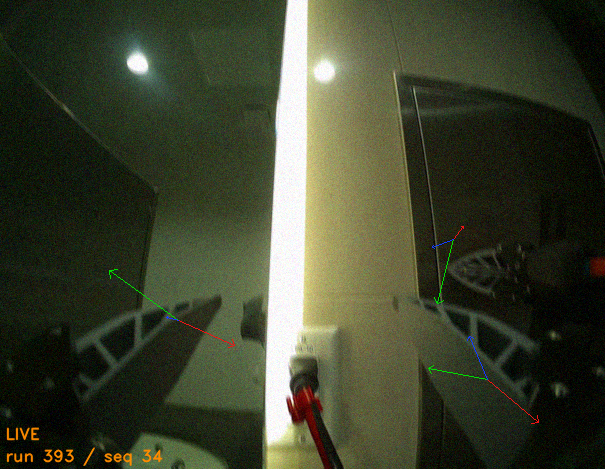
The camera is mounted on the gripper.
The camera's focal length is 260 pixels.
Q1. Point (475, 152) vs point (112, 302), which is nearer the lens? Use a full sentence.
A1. Between point (112, 302) and point (475, 152), the nearer to the camera turns out to be point (475, 152).

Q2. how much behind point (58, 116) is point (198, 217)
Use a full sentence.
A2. The distance from the camera to point (198, 217) exceeds that to point (58, 116) by 80.4 cm.

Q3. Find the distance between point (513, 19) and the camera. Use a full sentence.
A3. Point (513, 19) is at a depth of 41.8 cm.

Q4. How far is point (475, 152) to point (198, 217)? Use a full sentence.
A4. The distance of point (475, 152) from point (198, 217) is about 144.0 cm.

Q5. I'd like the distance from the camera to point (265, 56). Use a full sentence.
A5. Seen from the camera, point (265, 56) lies at a depth of 157.3 cm.

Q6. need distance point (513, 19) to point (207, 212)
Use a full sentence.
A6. Going straight from point (513, 19) to point (207, 212) covers 153.0 cm.

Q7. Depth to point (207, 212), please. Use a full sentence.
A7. The distance from the camera to point (207, 212) is 150.0 cm.

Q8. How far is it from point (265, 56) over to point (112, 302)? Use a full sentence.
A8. A string stretched from point (265, 56) to point (112, 302) would measure 165.7 cm.

